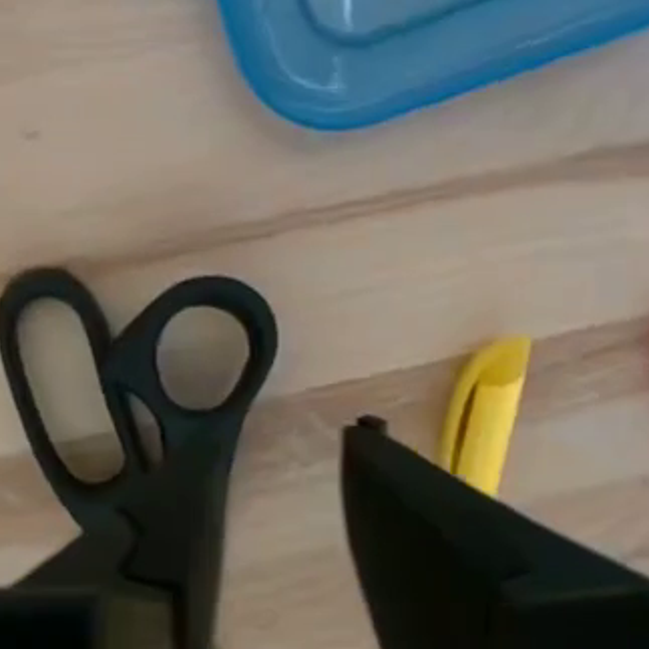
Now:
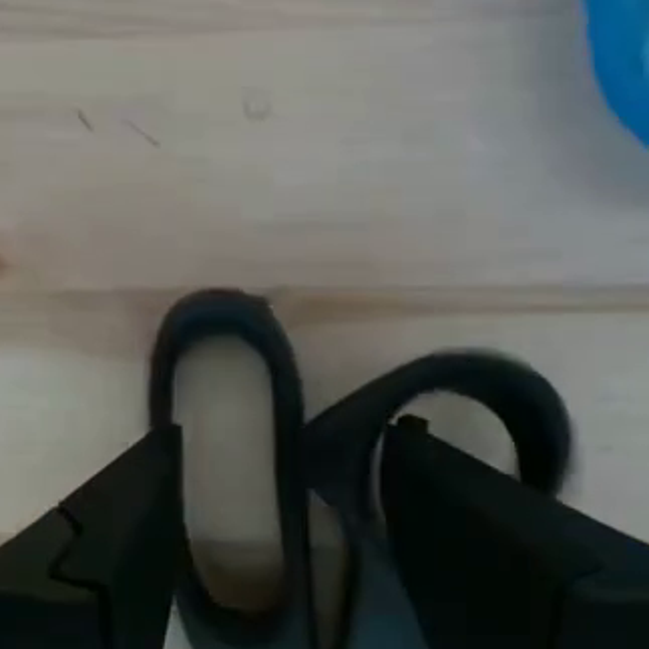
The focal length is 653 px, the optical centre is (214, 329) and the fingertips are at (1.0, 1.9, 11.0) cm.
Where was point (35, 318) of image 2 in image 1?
out of view
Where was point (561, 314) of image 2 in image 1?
[257, 239]
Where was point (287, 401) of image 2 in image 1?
[97, 335]
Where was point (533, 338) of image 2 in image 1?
[242, 259]
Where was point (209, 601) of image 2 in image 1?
[77, 482]
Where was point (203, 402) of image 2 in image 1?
[40, 350]
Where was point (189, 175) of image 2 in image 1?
out of view
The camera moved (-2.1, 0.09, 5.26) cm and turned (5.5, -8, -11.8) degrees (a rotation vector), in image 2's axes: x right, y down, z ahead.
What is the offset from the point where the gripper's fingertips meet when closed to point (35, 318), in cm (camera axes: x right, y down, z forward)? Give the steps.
Same point in image 1: out of view, so can't triangulate
Depth by eye ~ 12.2 cm
Right of the camera = (x - centre x) * depth / focal length = (35 - 214) * 12.2 / 653 = -3.3 cm
Down from the camera = (y - centre y) * depth / focal length = (318 - 329) * 12.2 / 653 = -0.2 cm
From the fingertips = (right, down, depth) - fingertips = (-3.3, -0.2, 12.2) - (1.0, 1.9, 11.0) = (-4.3, -2.1, 1.2) cm
Between the fingers? no
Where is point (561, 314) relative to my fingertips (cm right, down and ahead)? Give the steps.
Same point in image 1: (257, 239)
Lens distortion: small
Corrected for the turn = (257, 239) rotated by (-5.5, 8, 11.8) degrees = (360, 321)
Shift in x = 360 - 561 = -201 px
Pixels from centre = 360 - 214 = 146 px
Depth = (focal length * move right - pixels from centre * move ahead) / shift = (653 * (-2.1) - 146 * 5.26) / (-201) = (-1371.3 - 767.96) / (-201) = -2139.26 / (-201) = 10.6 cm
Right of the camera = (x - centre x) * depth / focal length = (561 - 214) * 10.6 / 653 = 5.6 cm
Down from the camera = (y - centre y) * depth / focal length = (314 - 329) * 10.6 / 653 = -0.2 cm
From the fingertips = (right, down, depth) - fingertips = (5.6, -0.2, 10.6) - (1.0, 1.9, 11.0) = (4.6, -2.1, -0.4) cm
Between the fingers? no
